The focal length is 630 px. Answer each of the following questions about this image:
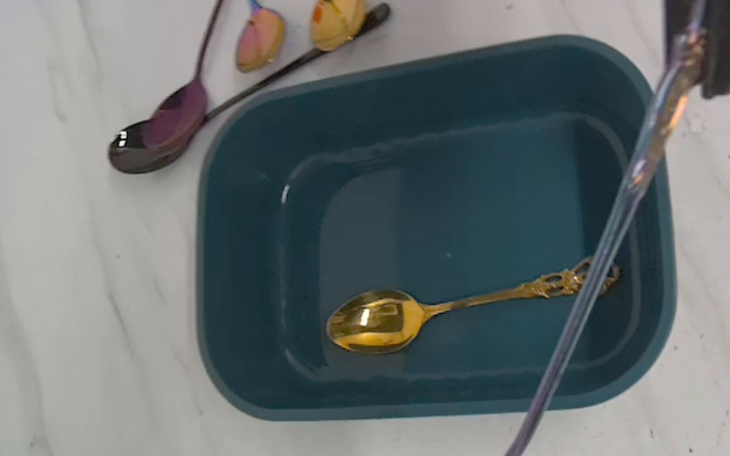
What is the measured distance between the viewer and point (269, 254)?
0.379 metres

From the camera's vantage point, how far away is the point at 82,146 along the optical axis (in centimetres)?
47.9

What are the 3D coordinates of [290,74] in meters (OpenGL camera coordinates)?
(-0.044, 0.091, -0.421)

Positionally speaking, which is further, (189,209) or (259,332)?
(189,209)

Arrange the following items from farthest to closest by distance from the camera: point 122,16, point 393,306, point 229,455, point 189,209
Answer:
point 122,16 → point 189,209 → point 229,455 → point 393,306

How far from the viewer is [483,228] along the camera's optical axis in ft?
1.151

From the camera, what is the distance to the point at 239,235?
368 millimetres

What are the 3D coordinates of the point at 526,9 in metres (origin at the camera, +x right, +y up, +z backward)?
(0.096, 0.117, -0.366)

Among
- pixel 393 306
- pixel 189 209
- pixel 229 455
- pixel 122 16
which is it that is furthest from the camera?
pixel 122 16

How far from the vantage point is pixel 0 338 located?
48.0cm

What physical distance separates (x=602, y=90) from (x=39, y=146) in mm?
397

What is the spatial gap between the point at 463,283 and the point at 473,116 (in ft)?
0.290

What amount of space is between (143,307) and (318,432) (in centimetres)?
14.8

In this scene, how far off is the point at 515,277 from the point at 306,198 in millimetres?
135

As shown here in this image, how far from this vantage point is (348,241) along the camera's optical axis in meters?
0.381

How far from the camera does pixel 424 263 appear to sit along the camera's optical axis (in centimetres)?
36.1

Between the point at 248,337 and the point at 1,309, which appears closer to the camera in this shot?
the point at 248,337

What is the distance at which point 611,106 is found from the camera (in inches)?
12.31

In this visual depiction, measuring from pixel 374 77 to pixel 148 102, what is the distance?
19.6cm

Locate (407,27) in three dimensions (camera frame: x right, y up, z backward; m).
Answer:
(0.029, 0.113, -0.394)

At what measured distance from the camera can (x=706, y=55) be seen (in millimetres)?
107

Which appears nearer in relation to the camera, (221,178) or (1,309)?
(221,178)

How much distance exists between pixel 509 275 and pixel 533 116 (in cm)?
8.3
